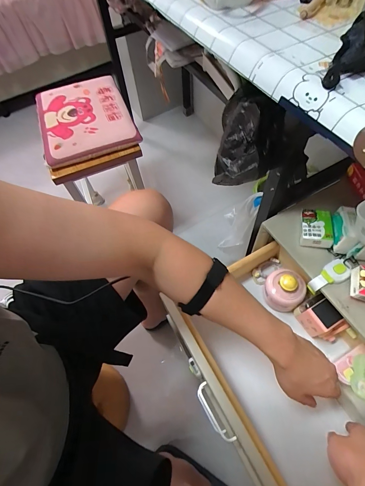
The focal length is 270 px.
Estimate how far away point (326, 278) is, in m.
0.474
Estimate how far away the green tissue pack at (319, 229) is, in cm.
51.4
